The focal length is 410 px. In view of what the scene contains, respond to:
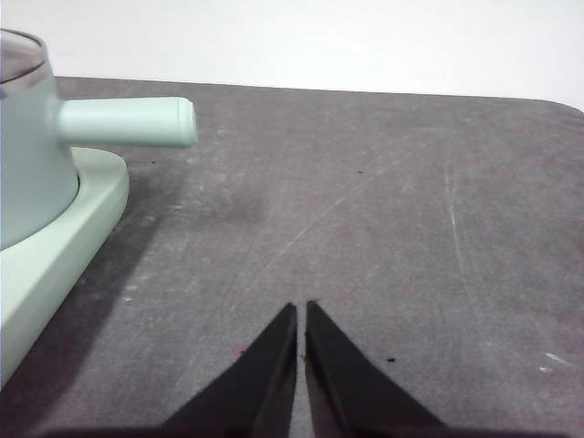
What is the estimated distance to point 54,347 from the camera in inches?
9.70

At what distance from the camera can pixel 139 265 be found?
310 mm

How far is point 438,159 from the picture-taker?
485 mm

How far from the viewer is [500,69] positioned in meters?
0.67

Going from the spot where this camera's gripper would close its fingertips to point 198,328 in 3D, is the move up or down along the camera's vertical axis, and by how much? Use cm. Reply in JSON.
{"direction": "down", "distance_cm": 4.1}

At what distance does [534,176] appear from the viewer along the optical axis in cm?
46.1

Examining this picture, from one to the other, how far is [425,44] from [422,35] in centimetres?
1.5

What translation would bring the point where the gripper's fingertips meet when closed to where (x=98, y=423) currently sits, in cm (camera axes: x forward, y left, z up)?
(8.7, 10.3, -7.5)

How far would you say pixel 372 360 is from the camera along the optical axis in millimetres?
249

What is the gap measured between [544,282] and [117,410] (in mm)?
303

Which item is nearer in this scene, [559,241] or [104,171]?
[104,171]

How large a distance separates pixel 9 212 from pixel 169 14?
1.682ft

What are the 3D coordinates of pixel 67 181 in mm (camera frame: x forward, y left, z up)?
(270, 151, 24)

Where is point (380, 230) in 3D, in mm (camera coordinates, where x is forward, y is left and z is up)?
(362, -71, -11)

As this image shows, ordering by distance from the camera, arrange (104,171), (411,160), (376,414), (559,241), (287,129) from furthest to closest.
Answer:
(287,129), (411,160), (559,241), (104,171), (376,414)

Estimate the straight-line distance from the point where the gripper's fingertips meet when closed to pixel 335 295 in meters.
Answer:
0.17

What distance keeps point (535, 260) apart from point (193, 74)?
22.54 inches

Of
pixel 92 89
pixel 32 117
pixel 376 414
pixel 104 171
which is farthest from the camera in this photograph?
pixel 92 89

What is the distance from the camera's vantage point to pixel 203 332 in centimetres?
26.1

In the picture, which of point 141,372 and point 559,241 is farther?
point 559,241

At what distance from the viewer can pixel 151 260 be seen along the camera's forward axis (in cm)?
31.4

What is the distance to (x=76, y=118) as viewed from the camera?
24.5 cm

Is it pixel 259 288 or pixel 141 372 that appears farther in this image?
pixel 259 288

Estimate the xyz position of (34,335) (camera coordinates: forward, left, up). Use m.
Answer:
(0.219, 0.141, -0.062)

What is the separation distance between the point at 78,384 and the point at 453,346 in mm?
222

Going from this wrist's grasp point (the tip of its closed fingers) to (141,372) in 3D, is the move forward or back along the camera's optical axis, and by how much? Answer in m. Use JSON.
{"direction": "forward", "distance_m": 0.112}

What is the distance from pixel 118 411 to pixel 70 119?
0.17 metres
